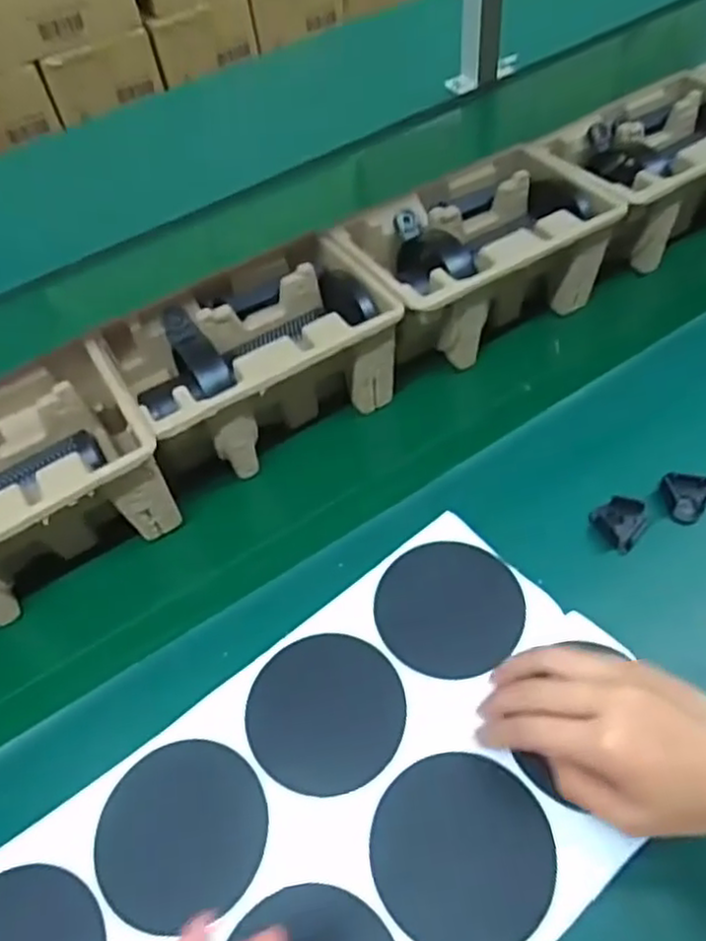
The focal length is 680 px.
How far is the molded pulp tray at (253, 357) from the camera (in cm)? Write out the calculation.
Endpoints: (147, 421), (398, 299)
True size ≈ 23.7 cm
Apparent size = √((398 - 147)² + (421 - 299)²) = 279 px
Distance from the camera = focal length · true size / apparent size = 680 · 23.7 / 279 = 57.8 cm
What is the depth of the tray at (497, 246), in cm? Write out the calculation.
Endpoints: (398, 329), (628, 206)
True size ≈ 24.3 cm
Apparent size = √((628 - 398)² + (329 - 206)²) = 261 px
Distance from the camera = focal length · true size / apparent size = 680 · 24.3 / 261 = 63.3 cm
